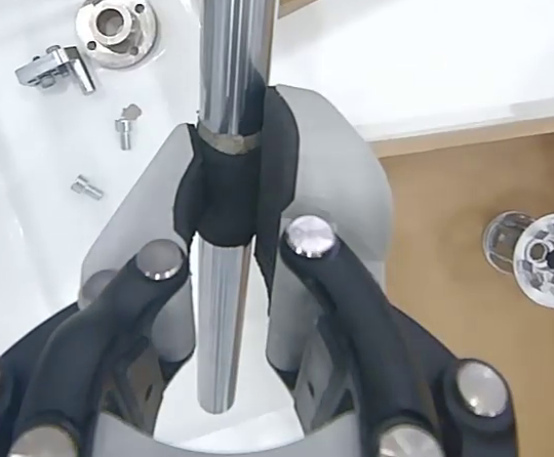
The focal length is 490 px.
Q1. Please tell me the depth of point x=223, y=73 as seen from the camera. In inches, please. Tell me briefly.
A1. In camera coordinates, point x=223, y=73 has a depth of 4.0 in.

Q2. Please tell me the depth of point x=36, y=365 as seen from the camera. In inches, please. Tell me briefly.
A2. In camera coordinates, point x=36, y=365 has a depth of 3.0 in.

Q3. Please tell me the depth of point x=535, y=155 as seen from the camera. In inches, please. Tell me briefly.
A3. In camera coordinates, point x=535, y=155 has a depth of 14.1 in.

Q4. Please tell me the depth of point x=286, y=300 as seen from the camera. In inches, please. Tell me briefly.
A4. In camera coordinates, point x=286, y=300 has a depth of 3.6 in.

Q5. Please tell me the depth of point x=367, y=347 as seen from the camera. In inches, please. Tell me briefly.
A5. In camera coordinates, point x=367, y=347 has a depth of 3.1 in.

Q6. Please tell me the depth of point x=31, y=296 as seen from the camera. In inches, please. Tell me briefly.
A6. In camera coordinates, point x=31, y=296 has a depth of 14.2 in.

